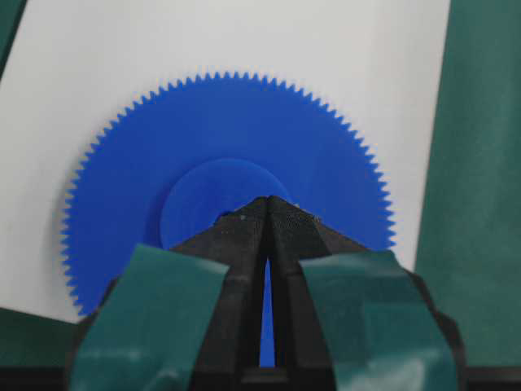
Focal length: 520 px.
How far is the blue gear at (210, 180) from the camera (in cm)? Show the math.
Physical size ≈ 13.7 cm
Opposite edges: (66, 212), (364, 146)
Apparent size = sqrt((364 - 66)^2 + (212 - 146)^2) = 305 px
Distance from the camera = focal length * physical size / apparent size = 520 * 13.7 / 305 = 23.4 cm
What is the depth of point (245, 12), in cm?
26.9
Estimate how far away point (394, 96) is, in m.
0.264
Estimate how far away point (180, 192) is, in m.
0.225
